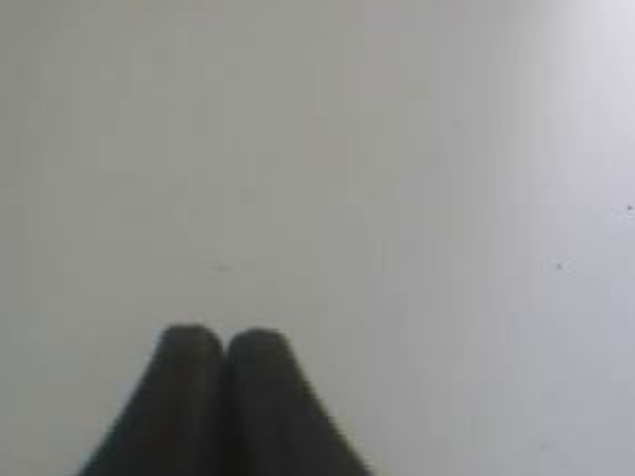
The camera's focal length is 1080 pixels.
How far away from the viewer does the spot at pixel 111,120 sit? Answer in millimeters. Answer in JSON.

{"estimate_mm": 421}

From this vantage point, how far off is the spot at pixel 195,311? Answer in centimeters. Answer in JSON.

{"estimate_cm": 34.8}

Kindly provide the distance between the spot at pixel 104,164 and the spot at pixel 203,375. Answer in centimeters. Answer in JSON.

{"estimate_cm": 30.6}

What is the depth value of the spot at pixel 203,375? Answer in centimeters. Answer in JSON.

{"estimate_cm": 10.4}

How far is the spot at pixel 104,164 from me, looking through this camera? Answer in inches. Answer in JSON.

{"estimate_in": 15.7}

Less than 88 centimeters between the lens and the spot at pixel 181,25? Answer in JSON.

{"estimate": true}

